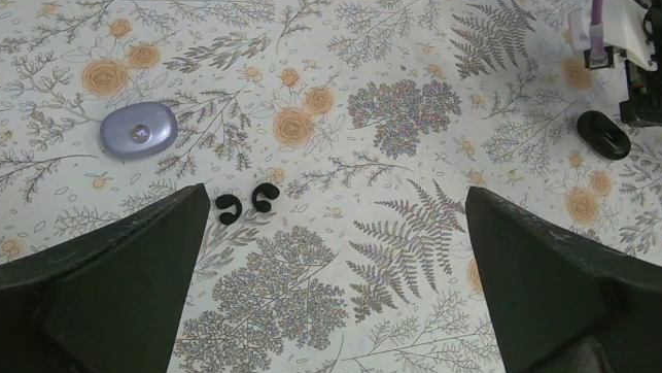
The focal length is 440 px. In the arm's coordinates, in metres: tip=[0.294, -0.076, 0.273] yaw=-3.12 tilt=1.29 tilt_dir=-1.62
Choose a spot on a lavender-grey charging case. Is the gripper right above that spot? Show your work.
Lavender-grey charging case: pixel (140, 127)
Spot straight below the gripper: (273, 279)
Error right in the image ≈ -0.123 m
Error up in the image ≈ 0.120 m
Image right, in the arm's axes = (cos(yaw), sin(yaw)) = (cos(-3.12), sin(-3.12)) = (-1.000, -0.022)
Image up, in the arm's axes = (-sin(yaw), cos(yaw)) = (0.022, -1.000)
Move = error right × image right + error up × image up = -0.123 × (-1.000, -0.022) + 0.120 × (0.022, -1.000) = (0.126, -0.117) m
Goal = tip + move = (0.294, -0.076) + (0.126, -0.117) = (0.420, -0.193) m
Length of the move = √(0.126² + (-0.117)²) = 0.172 m
Lined up (within 0.02 m)? 0.172 ≥ 0.02, so no
